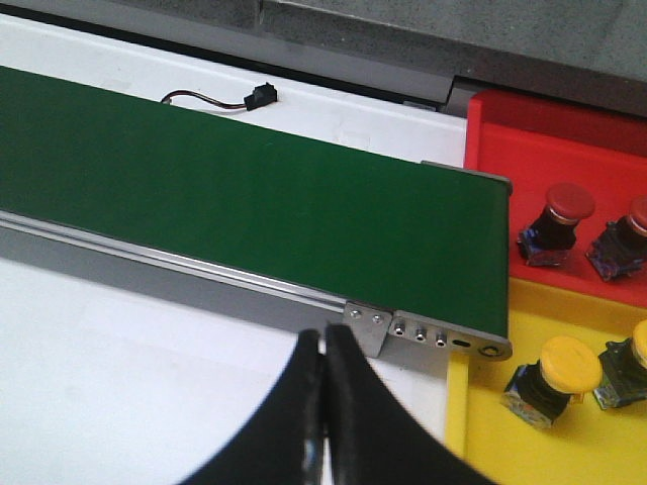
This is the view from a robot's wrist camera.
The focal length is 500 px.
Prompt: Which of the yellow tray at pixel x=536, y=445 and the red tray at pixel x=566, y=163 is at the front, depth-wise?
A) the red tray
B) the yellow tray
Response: B

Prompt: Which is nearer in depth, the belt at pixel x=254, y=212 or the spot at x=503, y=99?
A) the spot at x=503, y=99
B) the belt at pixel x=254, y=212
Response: B

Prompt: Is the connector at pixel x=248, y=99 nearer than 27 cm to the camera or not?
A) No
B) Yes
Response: A

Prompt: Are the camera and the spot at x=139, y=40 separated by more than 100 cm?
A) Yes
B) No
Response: B

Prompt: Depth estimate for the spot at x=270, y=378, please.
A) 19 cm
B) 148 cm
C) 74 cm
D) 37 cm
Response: D

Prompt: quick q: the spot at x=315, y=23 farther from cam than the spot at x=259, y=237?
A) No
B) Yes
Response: B

